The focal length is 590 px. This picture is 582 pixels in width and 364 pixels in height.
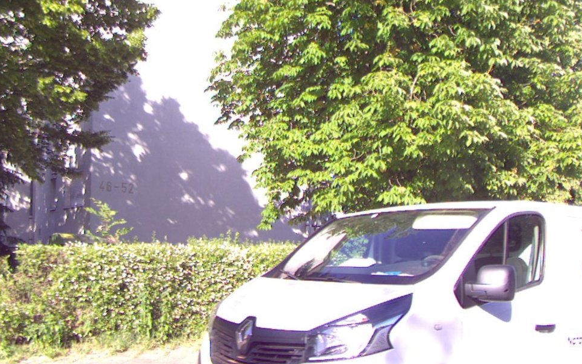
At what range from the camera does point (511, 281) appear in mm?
4406

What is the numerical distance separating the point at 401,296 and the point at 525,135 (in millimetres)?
9399

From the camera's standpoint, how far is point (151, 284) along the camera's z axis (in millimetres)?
7896

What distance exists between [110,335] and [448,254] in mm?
5013

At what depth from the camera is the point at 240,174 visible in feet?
69.8

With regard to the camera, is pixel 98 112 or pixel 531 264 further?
pixel 98 112

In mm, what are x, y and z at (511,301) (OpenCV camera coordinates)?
(1533, 821, 4393)

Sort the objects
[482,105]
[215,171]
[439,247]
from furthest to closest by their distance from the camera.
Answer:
[215,171] → [482,105] → [439,247]

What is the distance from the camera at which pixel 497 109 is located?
10768 mm

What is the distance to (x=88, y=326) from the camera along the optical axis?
7517 mm

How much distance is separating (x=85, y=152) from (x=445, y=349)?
1582 centimetres

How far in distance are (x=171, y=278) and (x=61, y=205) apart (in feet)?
41.9

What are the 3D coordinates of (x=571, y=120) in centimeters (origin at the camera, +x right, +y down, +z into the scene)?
(517, -104, 1223)

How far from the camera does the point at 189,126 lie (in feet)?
65.6

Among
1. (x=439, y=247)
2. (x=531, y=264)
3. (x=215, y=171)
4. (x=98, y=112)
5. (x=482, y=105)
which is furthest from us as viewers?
(x=215, y=171)

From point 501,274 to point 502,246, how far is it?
716mm

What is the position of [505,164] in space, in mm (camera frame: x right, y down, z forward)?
(3904, -266, 11813)

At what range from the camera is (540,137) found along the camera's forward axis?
1219 centimetres

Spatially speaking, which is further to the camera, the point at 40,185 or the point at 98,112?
the point at 40,185

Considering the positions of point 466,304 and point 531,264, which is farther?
point 531,264

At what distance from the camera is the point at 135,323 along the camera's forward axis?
25.5ft

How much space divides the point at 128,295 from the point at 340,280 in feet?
14.9

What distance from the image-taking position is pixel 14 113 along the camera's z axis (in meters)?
10.00
